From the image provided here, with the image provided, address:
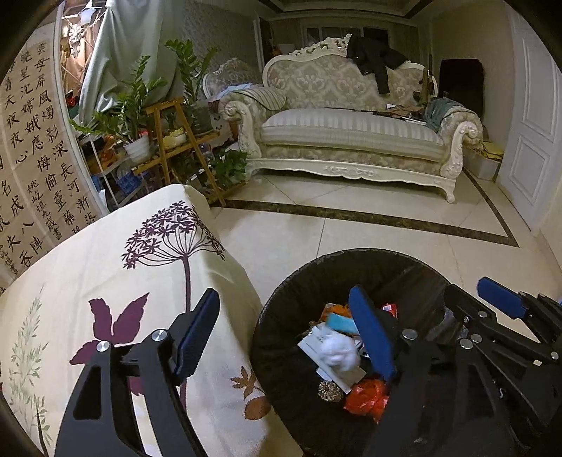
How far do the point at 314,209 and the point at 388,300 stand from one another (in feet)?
3.412

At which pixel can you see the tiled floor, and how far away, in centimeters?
(368,225), 115.8 centimeters

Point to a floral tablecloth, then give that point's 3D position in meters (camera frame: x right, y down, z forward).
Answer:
(105, 281), at (-0.212, 0.053, 0.188)

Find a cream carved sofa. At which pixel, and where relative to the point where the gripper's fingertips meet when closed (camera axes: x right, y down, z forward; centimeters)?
(351, 133), offset (42.4, -67.5, 106.1)

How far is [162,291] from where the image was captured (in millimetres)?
175

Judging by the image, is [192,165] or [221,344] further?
[192,165]

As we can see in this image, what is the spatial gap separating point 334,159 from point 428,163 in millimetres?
676

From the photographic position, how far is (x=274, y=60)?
1586 millimetres

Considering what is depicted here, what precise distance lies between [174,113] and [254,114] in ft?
1.856

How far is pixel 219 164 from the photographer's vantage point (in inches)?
51.70

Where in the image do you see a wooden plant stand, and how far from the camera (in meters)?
(188,128), 0.993 meters

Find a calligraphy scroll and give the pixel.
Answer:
[32, 147]

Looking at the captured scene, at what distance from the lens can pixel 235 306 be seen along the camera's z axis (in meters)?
0.193

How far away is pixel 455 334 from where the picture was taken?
185 mm

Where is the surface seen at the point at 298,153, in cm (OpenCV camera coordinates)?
(10.2, -57.2, 141.0)

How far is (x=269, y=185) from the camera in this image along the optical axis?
1.561 metres

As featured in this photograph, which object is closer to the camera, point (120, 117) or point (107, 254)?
point (107, 254)

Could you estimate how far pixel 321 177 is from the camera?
157.2 cm

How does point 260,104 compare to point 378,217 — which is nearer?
point 378,217

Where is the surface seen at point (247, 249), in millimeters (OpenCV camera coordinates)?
(-185, 66, 1098)

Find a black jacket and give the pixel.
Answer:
[376,59]

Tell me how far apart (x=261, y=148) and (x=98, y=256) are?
55.54 inches

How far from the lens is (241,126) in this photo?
138.7 centimetres
